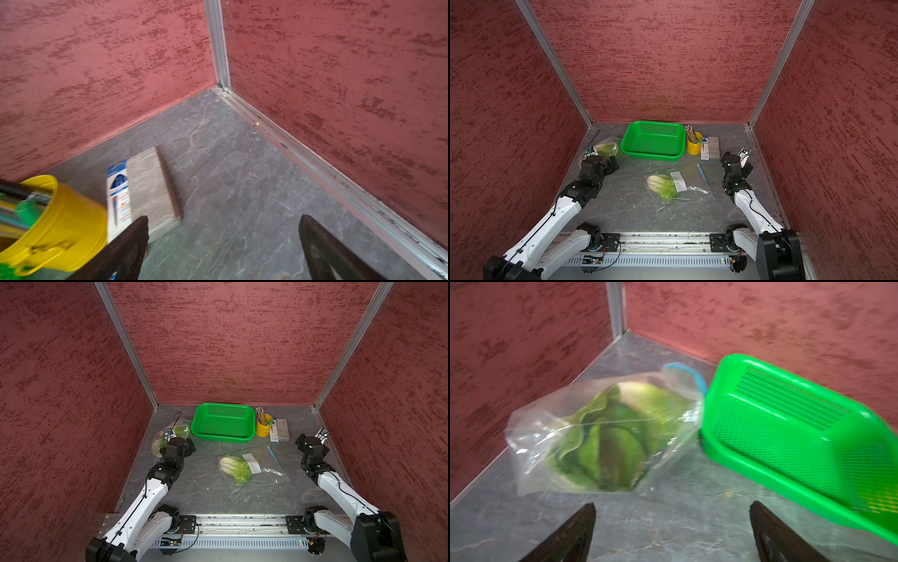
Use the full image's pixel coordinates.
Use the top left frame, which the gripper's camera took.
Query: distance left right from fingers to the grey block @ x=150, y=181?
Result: Left by 13.0 cm
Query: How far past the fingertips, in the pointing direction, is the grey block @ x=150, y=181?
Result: Approx. 15.7 cm
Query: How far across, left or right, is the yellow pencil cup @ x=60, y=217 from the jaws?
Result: Left by 20.1 cm
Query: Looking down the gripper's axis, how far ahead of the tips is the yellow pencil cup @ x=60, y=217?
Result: Approx. 6.9 cm
